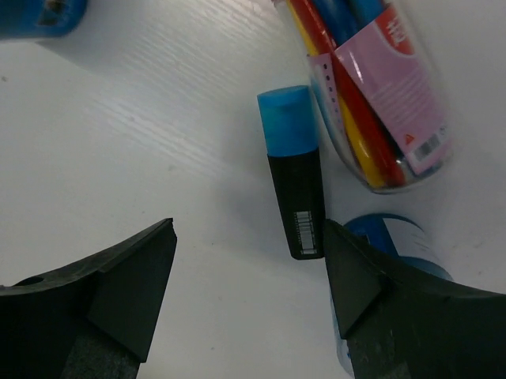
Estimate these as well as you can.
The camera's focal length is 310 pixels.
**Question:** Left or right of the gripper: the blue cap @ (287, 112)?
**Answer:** right

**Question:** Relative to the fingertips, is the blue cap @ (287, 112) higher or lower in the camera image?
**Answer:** higher

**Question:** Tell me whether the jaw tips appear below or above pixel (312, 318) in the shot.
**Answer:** above

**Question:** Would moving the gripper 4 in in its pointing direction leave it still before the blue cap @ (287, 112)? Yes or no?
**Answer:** no

